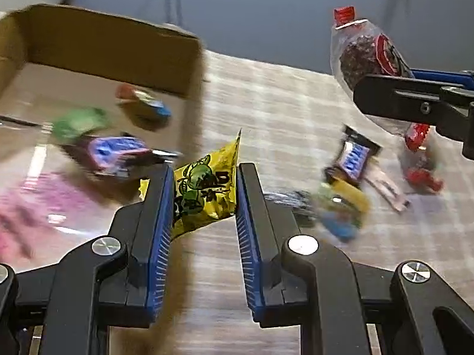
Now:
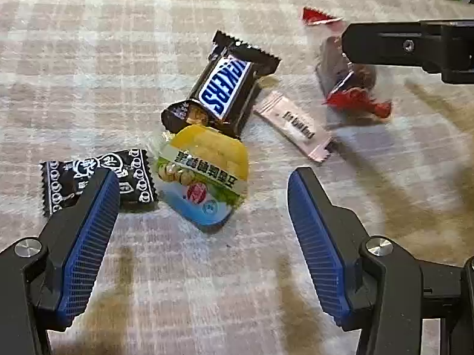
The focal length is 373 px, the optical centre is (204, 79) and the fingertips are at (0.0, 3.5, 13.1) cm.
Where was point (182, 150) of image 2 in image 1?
[338, 193]
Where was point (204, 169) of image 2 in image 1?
[349, 205]
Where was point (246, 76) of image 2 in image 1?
[365, 156]
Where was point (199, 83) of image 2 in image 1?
[337, 156]
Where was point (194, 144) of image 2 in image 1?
[344, 191]
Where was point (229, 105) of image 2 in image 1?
[358, 172]
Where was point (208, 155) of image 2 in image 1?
[350, 198]
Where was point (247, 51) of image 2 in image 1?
[363, 140]
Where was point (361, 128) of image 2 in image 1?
[423, 196]
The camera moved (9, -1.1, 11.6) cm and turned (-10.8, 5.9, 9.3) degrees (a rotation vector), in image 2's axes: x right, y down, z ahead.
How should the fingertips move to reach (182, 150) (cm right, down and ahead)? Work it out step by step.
Same point in image 1: (338, 193)
Lens distortion: too large to triangulate
Depth by eye ≈ 15.8 cm
Right of the camera = (x − centre x) × depth / focal length = (182 − 204) × 15.8 / 373 = -0.9 cm
Down from the camera = (y − centre y) × depth / focal length = (150 − 79) × 15.8 / 373 = 3.0 cm
Offset = (right, down, depth) − fingertips = (-0.9, 3.0, 15.8) − (0.0, 3.5, 13.1) = (-0.9, -0.5, 2.7) cm
Between the fingers? no
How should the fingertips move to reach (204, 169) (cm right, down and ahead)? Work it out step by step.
Same point in image 1: (349, 205)
Lens distortion: too large to triangulate
Depth by eye ≈ 15.5 cm
Right of the camera = (x − centre x) × depth / focal length = (204 − 204) × 15.5 / 373 = 0.0 cm
Down from the camera = (y − centre y) × depth / focal length = (169 − 79) × 15.5 / 373 = 3.7 cm
Offset = (right, down, depth) − fingertips = (0.0, 3.7, 15.5) − (0.0, 3.5, 13.1) = (0.0, 0.2, 2.4) cm
Between the fingers? no
